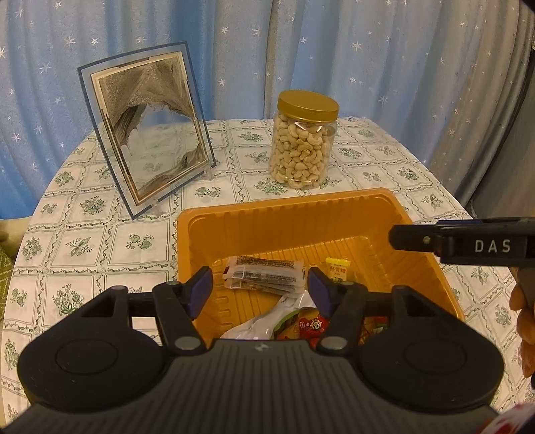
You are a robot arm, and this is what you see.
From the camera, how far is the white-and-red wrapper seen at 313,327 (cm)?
roughly 22.1 cm

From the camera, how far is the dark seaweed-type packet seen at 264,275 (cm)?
roughly 25.6 cm

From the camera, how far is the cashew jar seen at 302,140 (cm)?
roughly 34.4 cm

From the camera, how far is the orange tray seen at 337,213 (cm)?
roughly 29.7 cm

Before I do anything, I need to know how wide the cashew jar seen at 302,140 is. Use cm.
roughly 9.2 cm

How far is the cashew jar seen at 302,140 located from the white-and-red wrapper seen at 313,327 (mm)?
roughly 247 mm

